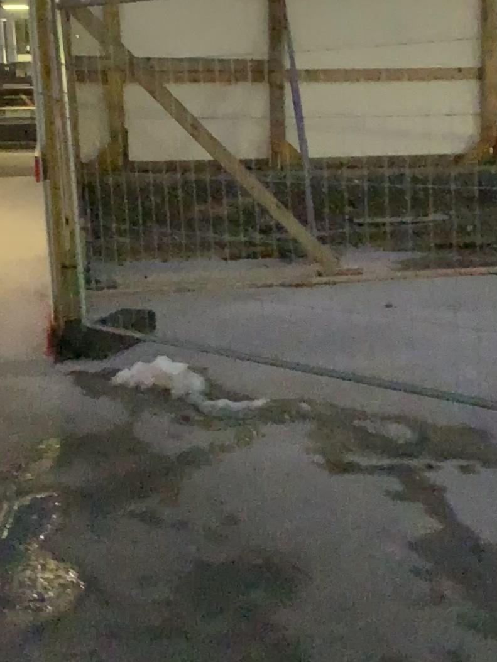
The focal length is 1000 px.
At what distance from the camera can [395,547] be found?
3.23 meters

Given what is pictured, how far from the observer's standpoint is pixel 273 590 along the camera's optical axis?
3010mm

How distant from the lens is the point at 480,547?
3.19 meters

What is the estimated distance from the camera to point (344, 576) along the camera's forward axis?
307cm

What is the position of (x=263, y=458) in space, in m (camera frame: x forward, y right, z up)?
(4.00, 0.06, -0.50)

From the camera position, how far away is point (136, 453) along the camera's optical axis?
4.13 meters

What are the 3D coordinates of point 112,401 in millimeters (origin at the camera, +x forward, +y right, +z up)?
(4762, -633, -328)

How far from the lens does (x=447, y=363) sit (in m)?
4.69

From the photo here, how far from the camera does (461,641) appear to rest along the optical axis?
2690mm

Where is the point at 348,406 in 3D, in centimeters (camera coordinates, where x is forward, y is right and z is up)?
(450, 45, -34)

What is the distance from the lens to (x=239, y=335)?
16.3 ft

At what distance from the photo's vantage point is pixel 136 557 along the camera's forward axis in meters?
3.26
